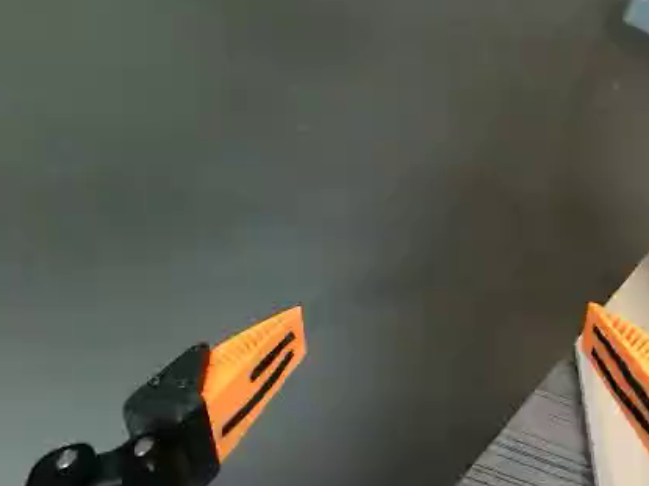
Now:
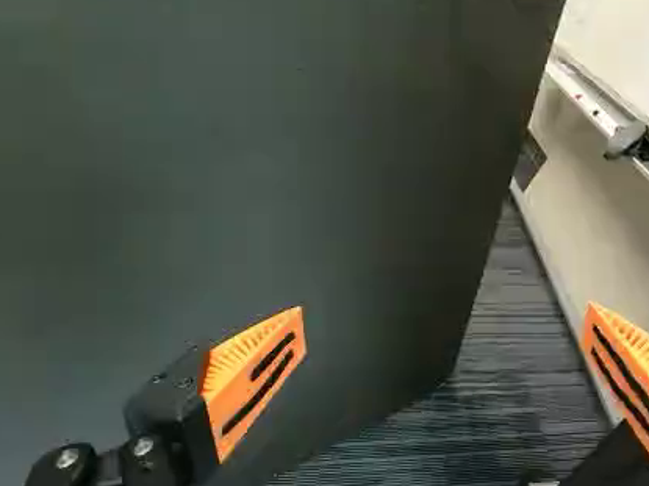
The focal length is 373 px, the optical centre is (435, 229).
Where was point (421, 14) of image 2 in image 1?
[531, 96]
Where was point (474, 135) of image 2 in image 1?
[555, 271]
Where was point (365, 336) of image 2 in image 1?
[327, 466]
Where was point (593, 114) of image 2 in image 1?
out of view
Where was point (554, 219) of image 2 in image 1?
hidden
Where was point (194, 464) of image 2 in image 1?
on the gripper
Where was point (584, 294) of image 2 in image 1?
[628, 466]
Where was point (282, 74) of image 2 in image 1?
[278, 131]
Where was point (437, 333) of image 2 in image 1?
[426, 476]
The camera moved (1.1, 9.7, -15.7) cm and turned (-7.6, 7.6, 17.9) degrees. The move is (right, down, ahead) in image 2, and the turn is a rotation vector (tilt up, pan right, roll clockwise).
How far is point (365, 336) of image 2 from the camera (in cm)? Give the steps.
Match in image 1: (327, 466)
Lens distortion: small
Corrected for the turn = (327, 466) rotated by (7.6, -7.6, -17.9) degrees = (351, 436)
Disparity in y = 436 - 336 = 100 px
Pixels from centre = 436 - 229 = 207 px
Depth = (focal length * move down - pixels from centre * move ahead) / disparity = (373 * 9.7 - 207 * (-15.7)) / 100 = (3618.1 - (-3249.9)) / 100 = 6868 / 100 = 68.7 cm
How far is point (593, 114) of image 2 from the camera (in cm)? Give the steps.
Match in image 1: out of view, so can't triangulate
Depth ≈ 99.3 cm
